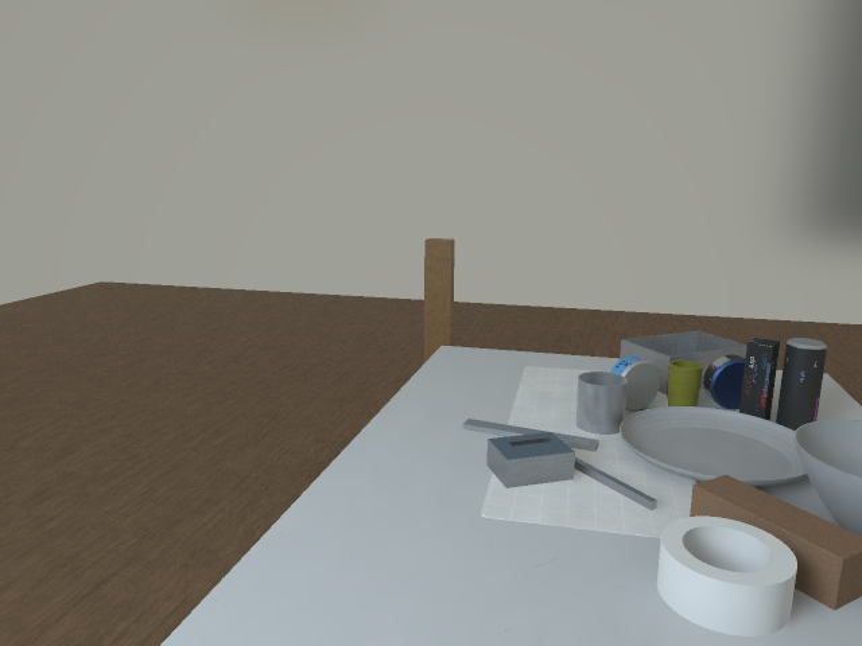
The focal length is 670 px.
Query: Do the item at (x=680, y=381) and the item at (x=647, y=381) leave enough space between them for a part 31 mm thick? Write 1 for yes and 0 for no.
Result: 0
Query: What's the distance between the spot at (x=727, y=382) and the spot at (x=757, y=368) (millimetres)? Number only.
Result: 82
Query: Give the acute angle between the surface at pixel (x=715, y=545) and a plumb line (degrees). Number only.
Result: 0
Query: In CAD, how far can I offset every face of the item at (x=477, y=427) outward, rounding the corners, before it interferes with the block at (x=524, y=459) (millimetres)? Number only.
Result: 44
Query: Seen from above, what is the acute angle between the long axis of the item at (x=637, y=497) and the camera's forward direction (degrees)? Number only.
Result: 31
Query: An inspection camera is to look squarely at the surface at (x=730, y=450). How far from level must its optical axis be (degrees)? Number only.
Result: 90
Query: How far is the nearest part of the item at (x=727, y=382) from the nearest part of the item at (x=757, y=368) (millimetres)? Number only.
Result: 24
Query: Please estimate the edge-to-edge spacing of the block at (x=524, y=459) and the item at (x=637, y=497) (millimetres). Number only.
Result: 10
